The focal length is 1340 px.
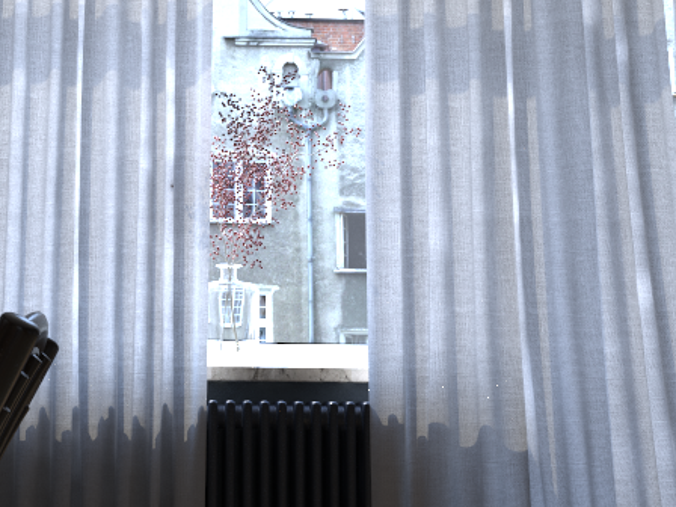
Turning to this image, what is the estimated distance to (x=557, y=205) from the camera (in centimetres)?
377

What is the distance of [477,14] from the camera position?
3803 mm

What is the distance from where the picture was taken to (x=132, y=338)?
351 centimetres

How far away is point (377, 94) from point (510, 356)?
79cm

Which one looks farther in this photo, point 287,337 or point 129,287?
point 287,337

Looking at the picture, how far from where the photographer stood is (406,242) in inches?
144

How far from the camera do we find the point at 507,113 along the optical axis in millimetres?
3739

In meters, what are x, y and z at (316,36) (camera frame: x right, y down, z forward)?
(-0.07, -0.67, 4.12)

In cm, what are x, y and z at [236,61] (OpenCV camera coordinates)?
(-31, -59, 407)

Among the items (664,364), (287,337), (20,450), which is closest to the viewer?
(20,450)

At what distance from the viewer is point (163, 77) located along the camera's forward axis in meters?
3.59

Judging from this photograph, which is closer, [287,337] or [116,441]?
[116,441]

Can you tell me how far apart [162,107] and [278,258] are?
2.22 ft

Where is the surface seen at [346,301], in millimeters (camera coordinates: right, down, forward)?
(22, 140, 4053)

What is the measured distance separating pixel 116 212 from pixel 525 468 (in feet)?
4.17

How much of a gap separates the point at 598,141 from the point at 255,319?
1.07 m

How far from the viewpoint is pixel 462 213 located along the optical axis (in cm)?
369

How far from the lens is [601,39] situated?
379cm

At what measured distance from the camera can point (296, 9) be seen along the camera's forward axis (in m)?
4.12

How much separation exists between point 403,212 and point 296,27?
2.62 ft

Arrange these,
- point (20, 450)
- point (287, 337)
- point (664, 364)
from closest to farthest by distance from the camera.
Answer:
point (20, 450), point (664, 364), point (287, 337)

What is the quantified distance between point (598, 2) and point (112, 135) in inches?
55.4

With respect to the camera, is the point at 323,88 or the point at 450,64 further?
the point at 323,88
